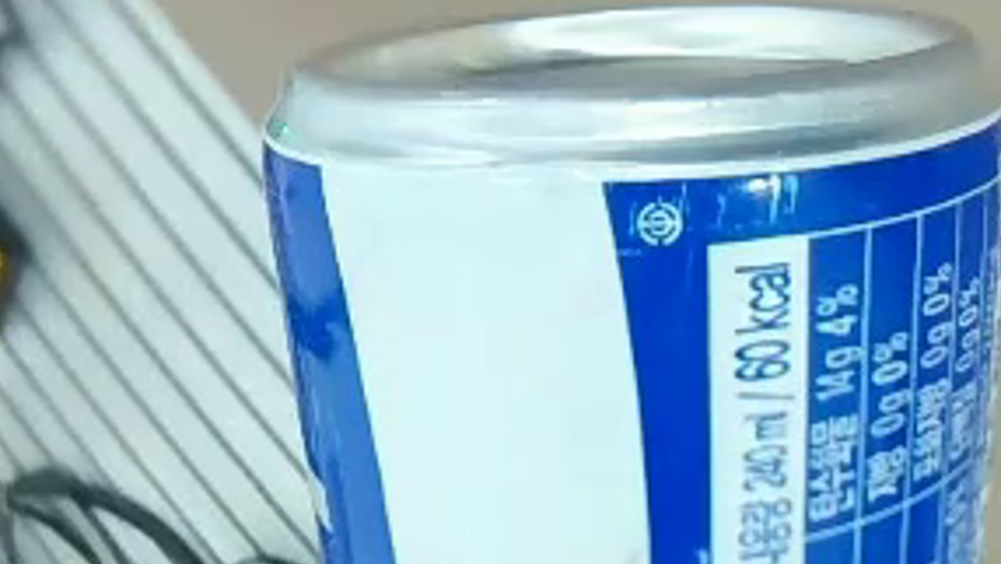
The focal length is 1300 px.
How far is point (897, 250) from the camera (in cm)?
7.7
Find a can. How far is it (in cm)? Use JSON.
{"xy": [642, 282], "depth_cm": 7.4}
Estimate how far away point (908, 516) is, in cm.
8.4
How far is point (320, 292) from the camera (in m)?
0.083
